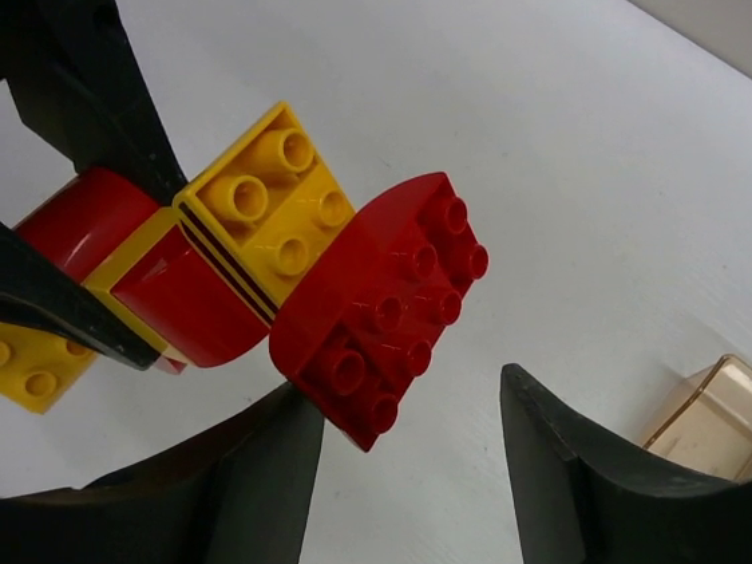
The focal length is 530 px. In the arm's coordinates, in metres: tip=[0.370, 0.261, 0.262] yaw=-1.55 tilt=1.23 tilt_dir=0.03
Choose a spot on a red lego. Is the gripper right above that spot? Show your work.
Red lego: pixel (361, 324)
Going straight down, the gripper lands at: (412, 377)
Gap right in the picture: about -0.009 m
Gap up in the picture: about 0.003 m
Picture right, in the arm's axes = (cos(yaw), sin(yaw)) = (cos(-1.55), sin(-1.55)) = (0.021, -1.000)
Picture up, in the arm's axes = (-sin(yaw), cos(yaw)) = (1.000, 0.021)
Move = gap right * picture right + gap up * picture up = -0.009 * (0.021, -1.000) + 0.003 * (1.000, 0.021) = (0.003, 0.009) m
Target = tip + move = (0.370, 0.261) + (0.003, 0.009) = (0.373, 0.270) m
Distance to move = sqrt(0.003^2 + 0.009^2) = 0.009 m
Lined up (within 0.02 m)? 0.009 < 0.02, so yes
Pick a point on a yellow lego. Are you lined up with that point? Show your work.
Yellow lego: pixel (269, 205)
Going straight down, the gripper lands at: (412, 377)
Gap right in the picture: about -0.029 m
Gap up in the picture: about 0.029 m
Picture right, in the arm's axes = (cos(yaw), sin(yaw)) = (cos(-1.55), sin(-1.55)) = (0.021, -1.000)
Picture up, in the arm's axes = (-sin(yaw), cos(yaw)) = (1.000, 0.021)
Move = gap right * picture right + gap up * picture up = -0.029 * (0.021, -1.000) + 0.029 * (1.000, 0.021) = (0.028, 0.030) m
Target = tip + move = (0.370, 0.261) + (0.028, 0.030) = (0.398, 0.291) m
Distance to move = sqrt(0.028^2 + 0.030^2) = 0.041 m
Lined up (within 0.02 m)? 0.041 >= 0.02, so no
